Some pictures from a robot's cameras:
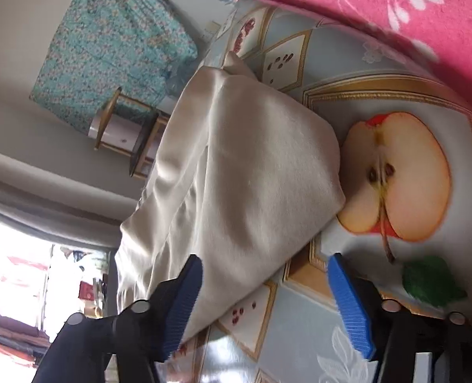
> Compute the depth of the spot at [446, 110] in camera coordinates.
Around 75 mm
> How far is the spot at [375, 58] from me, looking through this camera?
Around 114 mm
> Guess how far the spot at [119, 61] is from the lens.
Around 1479 mm
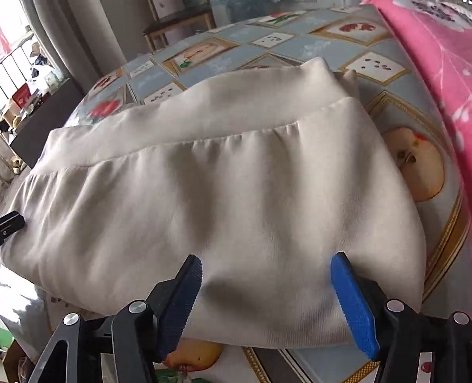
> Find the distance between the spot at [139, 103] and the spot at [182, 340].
Around 314 mm
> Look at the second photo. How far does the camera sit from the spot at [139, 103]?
Around 323 mm
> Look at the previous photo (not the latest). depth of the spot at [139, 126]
Around 1780 mm
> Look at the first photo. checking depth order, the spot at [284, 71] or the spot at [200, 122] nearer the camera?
The spot at [284, 71]
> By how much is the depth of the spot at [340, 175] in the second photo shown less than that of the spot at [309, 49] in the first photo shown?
33 mm
